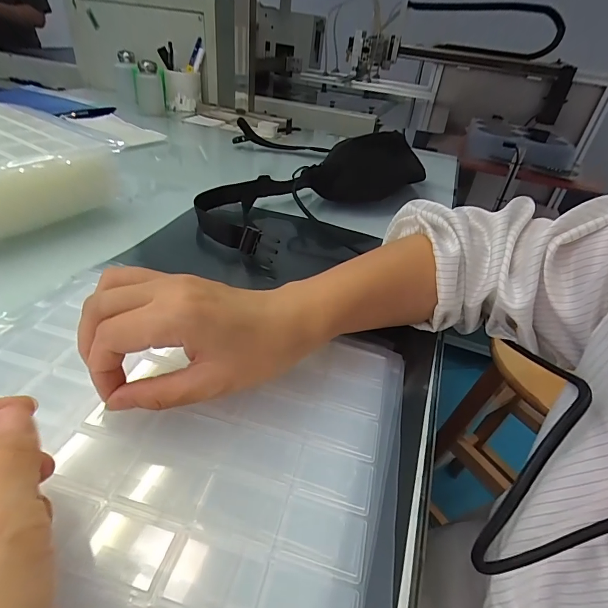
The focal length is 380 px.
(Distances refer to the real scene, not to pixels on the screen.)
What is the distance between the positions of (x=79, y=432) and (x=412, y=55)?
6.274 feet

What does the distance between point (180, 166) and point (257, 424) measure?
113.0cm

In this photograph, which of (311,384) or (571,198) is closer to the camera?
(311,384)

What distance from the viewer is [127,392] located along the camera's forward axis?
213mm

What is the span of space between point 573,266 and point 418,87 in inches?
60.56

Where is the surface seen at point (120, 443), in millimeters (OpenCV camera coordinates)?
(-103, 78, 213)

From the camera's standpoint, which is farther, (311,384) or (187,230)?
(187,230)

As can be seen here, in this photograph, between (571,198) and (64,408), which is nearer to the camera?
(64,408)

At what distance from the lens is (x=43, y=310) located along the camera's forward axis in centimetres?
29.6

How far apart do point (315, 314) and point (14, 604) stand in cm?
17.6

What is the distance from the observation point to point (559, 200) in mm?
1701

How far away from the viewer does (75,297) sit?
0.309 m

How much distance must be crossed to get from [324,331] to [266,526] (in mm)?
111

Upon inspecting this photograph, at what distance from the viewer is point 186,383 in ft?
0.696

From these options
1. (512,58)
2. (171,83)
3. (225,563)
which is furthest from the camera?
(512,58)

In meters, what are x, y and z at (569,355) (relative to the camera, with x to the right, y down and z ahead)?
(0.199, 0.039, 0.287)

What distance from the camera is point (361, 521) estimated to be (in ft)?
0.624

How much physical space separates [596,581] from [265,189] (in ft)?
1.698

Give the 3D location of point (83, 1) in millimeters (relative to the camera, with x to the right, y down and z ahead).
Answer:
(-634, -866, 1092)

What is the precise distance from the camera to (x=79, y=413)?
22.2 centimetres

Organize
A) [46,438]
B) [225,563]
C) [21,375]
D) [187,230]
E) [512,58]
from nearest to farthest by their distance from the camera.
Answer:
[225,563] → [46,438] → [21,375] → [187,230] → [512,58]

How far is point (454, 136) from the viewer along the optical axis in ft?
4.845

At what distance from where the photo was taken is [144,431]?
0.218 m
